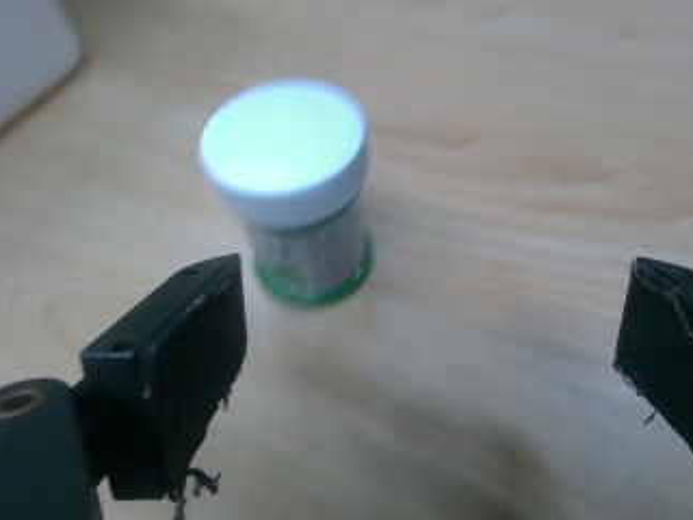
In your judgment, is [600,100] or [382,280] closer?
[382,280]

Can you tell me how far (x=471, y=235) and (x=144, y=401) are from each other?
4.78 inches

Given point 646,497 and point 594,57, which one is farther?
point 594,57

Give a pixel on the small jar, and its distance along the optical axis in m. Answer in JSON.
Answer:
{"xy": [289, 185], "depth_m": 0.108}

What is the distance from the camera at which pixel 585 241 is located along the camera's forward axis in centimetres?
15.4

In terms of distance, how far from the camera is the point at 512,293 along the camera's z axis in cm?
14.6

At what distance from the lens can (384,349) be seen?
139mm

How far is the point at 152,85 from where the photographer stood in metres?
0.22

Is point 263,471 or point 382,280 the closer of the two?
point 263,471

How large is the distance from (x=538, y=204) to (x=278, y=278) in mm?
96

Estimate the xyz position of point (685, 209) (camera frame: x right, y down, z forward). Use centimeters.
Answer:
(12.1, -1.8, 15.8)

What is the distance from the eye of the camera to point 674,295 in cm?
7.5

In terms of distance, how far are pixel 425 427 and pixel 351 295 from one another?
47 millimetres

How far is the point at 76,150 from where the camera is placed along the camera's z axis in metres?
0.20

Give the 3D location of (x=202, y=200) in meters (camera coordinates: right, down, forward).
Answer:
(-0.053, -0.022, 0.180)

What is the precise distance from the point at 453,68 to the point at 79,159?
0.542 feet

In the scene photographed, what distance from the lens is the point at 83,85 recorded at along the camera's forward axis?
8.98 inches

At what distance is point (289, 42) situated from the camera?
0.773 feet
